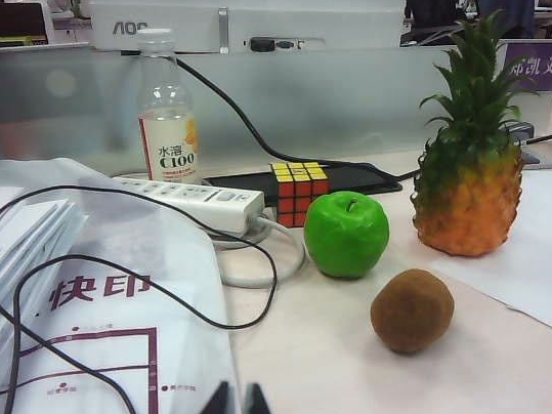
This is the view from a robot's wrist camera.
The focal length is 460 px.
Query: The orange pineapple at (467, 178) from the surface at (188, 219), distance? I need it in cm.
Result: 26.7 cm
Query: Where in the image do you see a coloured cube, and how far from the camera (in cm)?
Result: (299, 194), 50.5 cm
